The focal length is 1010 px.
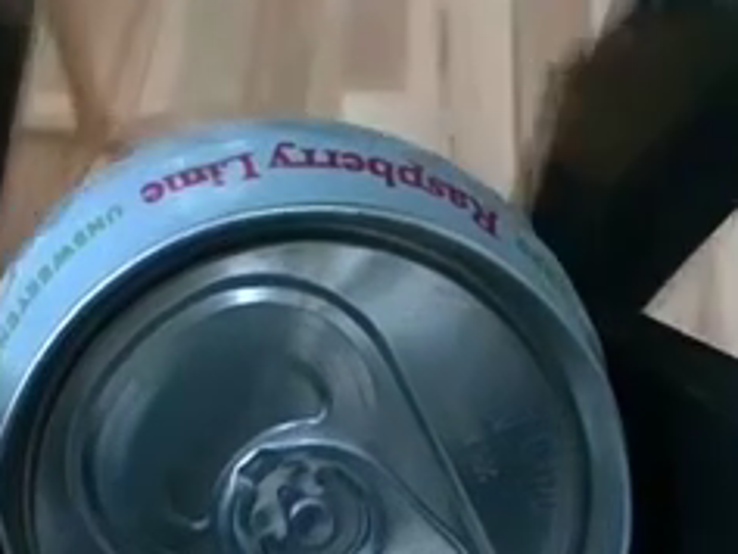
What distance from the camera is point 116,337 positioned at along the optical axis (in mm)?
83

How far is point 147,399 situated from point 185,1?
0.487m

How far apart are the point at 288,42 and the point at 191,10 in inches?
2.23

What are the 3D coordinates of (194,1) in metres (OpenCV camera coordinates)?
(-0.096, -0.151, 0.537)

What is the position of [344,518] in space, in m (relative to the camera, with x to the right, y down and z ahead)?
(-0.003, 0.021, 0.090)

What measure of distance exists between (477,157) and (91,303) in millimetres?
451

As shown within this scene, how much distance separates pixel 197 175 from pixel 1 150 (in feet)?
0.187

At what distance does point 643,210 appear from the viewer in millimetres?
137

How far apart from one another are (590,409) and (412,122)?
44.0 centimetres

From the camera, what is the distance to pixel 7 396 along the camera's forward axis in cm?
8.2

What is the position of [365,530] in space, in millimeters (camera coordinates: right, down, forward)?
(-1, 22, 90)

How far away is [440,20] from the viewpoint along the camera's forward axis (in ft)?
1.795

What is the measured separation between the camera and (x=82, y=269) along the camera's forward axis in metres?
0.083

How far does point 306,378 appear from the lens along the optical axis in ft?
0.287

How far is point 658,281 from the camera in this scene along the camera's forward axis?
14.3cm

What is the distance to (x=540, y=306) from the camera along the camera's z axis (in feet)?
0.299

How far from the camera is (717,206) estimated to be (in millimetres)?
139
